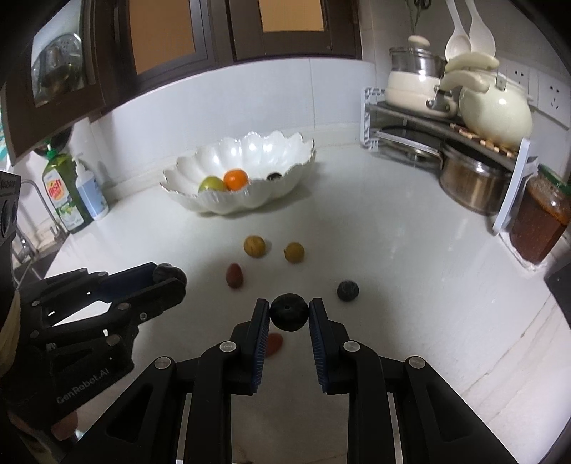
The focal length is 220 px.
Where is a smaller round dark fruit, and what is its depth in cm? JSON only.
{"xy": [288, 309], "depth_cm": 11.6}
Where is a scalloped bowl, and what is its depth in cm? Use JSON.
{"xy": [254, 154], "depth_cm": 45.8}
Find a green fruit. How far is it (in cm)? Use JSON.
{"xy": [213, 182], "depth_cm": 32.5}
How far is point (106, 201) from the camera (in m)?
0.43
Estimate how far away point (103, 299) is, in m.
0.11
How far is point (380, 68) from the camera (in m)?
0.41
